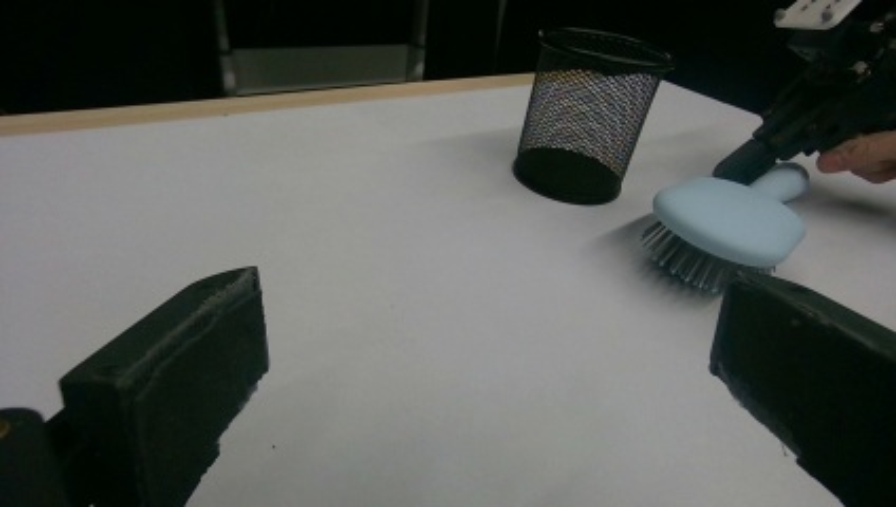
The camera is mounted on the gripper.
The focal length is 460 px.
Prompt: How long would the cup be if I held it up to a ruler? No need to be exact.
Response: 121 mm

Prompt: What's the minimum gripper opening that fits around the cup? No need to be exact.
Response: 75 mm

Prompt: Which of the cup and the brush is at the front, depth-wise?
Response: the brush

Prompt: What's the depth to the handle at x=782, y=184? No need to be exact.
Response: 338 mm

